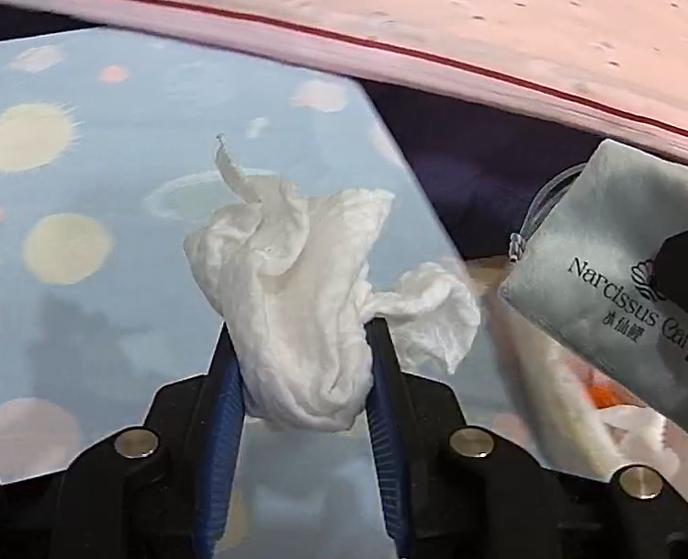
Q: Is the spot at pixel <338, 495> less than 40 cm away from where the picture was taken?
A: Yes
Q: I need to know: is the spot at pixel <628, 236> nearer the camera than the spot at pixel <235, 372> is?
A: No
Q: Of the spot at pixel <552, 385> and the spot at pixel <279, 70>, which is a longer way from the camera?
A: The spot at pixel <279, 70>
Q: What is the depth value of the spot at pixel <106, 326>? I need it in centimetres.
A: Approx. 24.6 cm
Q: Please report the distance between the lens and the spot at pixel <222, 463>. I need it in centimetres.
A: Approx. 8.5 cm
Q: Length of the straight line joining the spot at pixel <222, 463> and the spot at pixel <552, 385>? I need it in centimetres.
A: Approx. 19.6 cm
